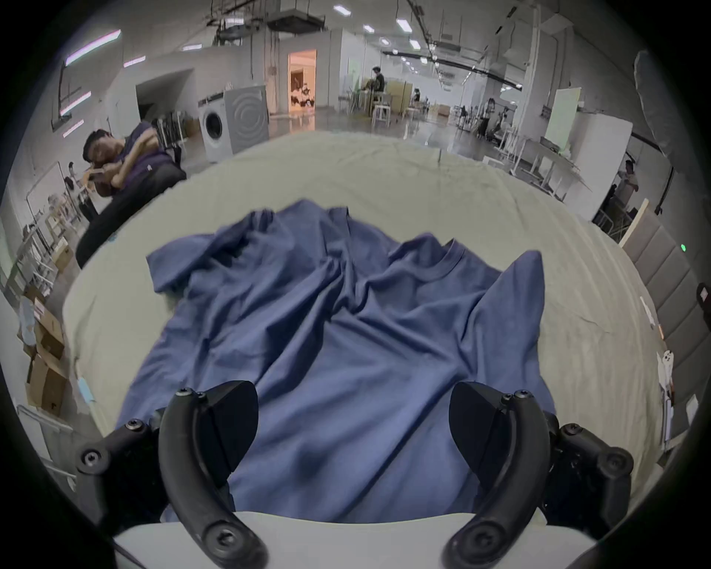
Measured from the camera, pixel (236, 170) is 18.3in away.
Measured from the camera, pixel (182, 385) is 5.2in away.
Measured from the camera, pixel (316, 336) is 6.9in away.
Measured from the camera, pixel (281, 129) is 133.4in away.
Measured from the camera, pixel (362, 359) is 6.6in away.
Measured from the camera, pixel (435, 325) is 7.1in away.
